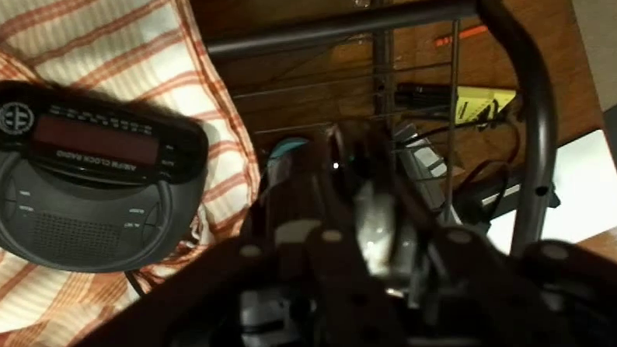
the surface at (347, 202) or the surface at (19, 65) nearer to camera The surface at (347, 202) is the nearer one.
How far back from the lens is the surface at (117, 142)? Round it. That's 32 cm.
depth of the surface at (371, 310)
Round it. Estimated at 10 cm.
